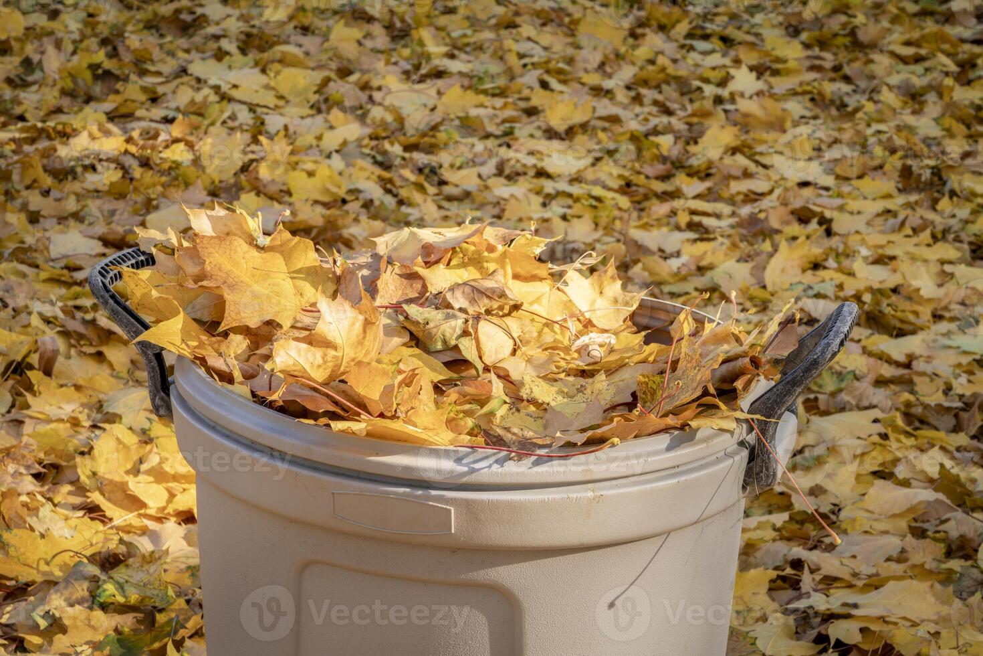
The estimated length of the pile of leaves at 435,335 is 2 feet.
